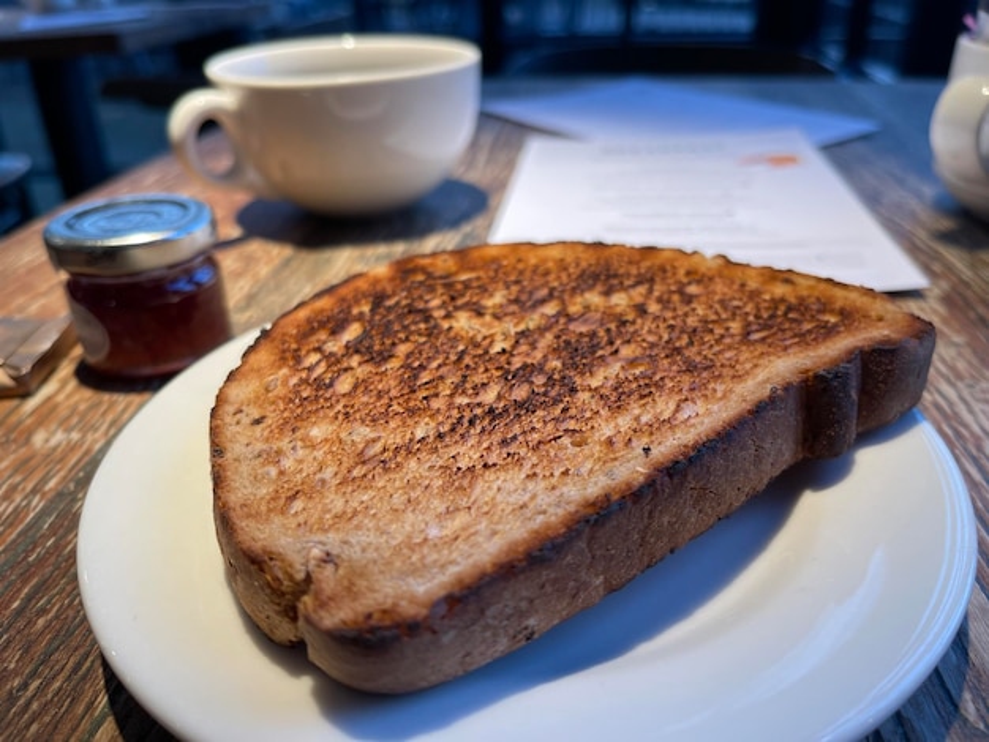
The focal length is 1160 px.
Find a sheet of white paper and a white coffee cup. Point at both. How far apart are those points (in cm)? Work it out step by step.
Sheet of white paper: at (705, 202), depth ≈ 41.6 cm
White coffee cup: at (335, 117), depth ≈ 38.3 cm
Offset in the image plane ≈ 13.0 cm
Depth offset = 41.6 − 38.3 = 3.3 cm
Total distance = √(offset in the image plane² + depth offset²) = √(13.0² + 3.3²) = 13.4 cm
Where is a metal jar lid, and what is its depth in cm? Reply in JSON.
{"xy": [130, 234], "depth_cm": 30.6}
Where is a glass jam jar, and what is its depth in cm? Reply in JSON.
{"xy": [141, 281], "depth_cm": 31.0}
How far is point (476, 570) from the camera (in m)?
0.227
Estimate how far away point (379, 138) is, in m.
0.391
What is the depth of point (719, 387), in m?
0.268
